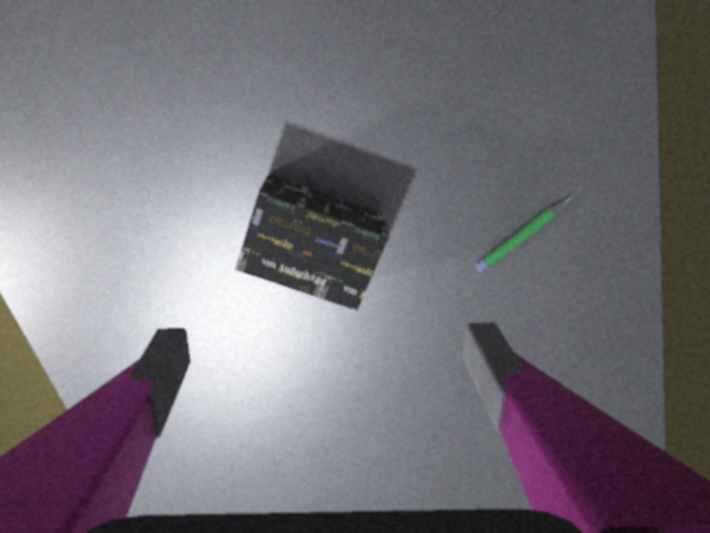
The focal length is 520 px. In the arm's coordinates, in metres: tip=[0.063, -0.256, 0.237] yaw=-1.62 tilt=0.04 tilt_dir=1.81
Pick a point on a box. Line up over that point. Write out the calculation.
Box: pixel (312, 243)
Where the gripper would land: (336, 152)
Offset right in the image ≈ -0.017 m
Offset up in the image ≈ -0.056 m
Image right, in the arm's axes = (cos(yaw), sin(yaw)) = (cos(-1.62), sin(-1.62)) = (-0.049, -0.999)
Image up, in the arm's axes = (-sin(yaw), cos(yaw)) = (0.999, -0.049)
Move = offset right × image right + offset up × image up = -0.017 × (-0.049, -0.999) + (-0.056) × (0.999, -0.049) = (-0.055, 0.020) m
Goal = tip + move = (0.063, -0.256) + (-0.055, 0.020) = (0.008, -0.236) m
Distance to move = √((-0.055)² + 0.020²) = 0.059 m
Lined up before the move (within 0.02 m)? 0.059 ≥ 0.02, so no
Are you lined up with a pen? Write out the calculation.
Pen: pixel (519, 236)
Where the gripper would land: (336, 152)
Offset right in the image ≈ 0.146 m
Offset up in the image ≈ -0.067 m
Image right, in the arm's axes = (cos(yaw), sin(yaw)) = (cos(-1.62), sin(-1.62)) = (-0.049, -0.999)
Image up, in the arm's axes = (-sin(yaw), cos(yaw)) = (0.999, -0.049)
Move = offset right × image right + offset up × image up = 0.146 × (-0.049, -0.999) + (-0.067) × (0.999, -0.049) = (-0.074, -0.143) m
Goal = tip + move = (0.063, -0.256) + (-0.074, -0.143) = (-0.011, -0.399) m
Distance to move = √((-0.074)² + (-0.143)²) = 0.161 m
Lined up (within 0.02 m)? 0.161 ≥ 0.02, so no
